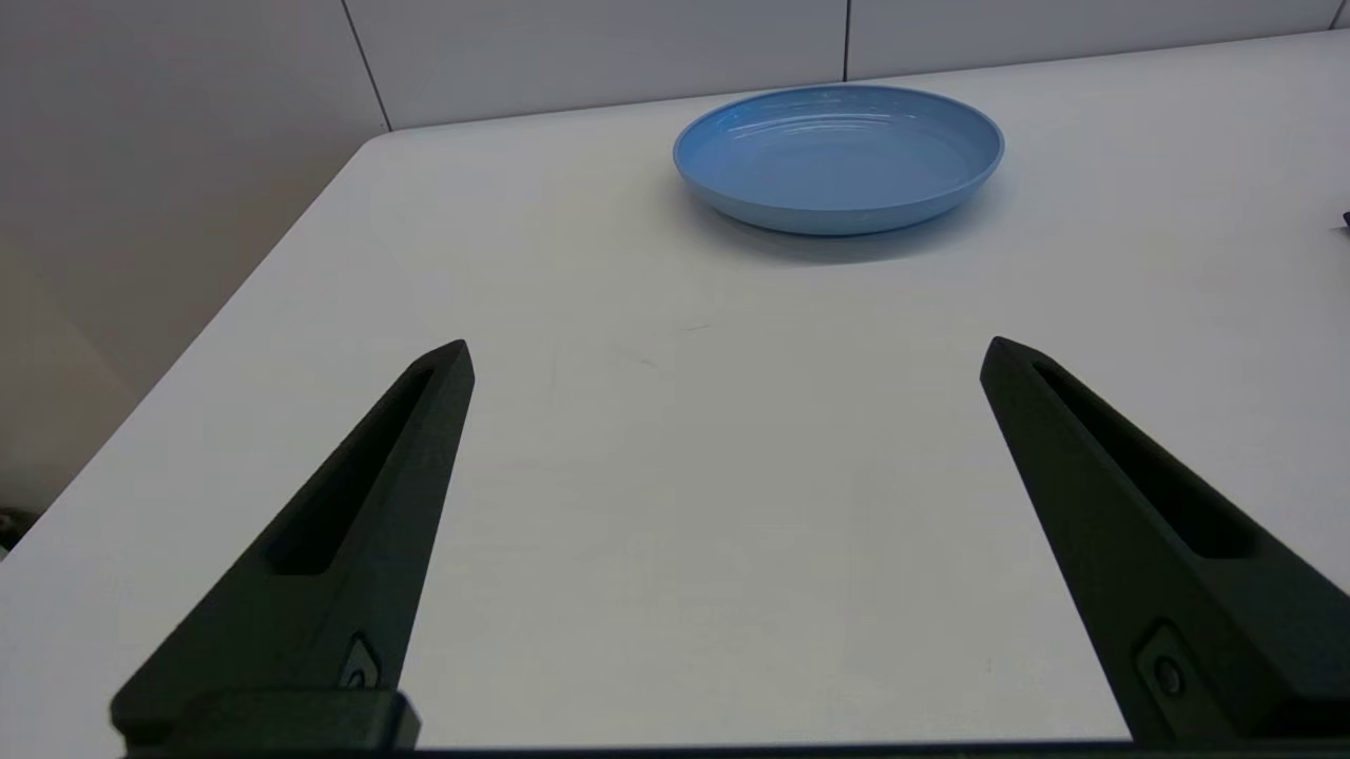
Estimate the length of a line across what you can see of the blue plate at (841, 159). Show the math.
Real size ≈ 19.6 cm
Opposite edges: (675, 160), (999, 160)
Apparent size = 999 − 675 = 324 px
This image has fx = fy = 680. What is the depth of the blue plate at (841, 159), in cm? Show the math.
Depth = focal length × real size ÷ apparent size = 680 × 19.6 ÷ 324 = 41.1 cm
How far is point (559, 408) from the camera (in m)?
0.30
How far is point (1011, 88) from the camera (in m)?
0.54
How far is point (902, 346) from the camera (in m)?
0.31
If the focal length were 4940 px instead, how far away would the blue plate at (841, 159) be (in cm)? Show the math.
Depth = focal length × real size ÷ apparent size = 4940 × 19.6 ÷ 324 = 298.8 cm
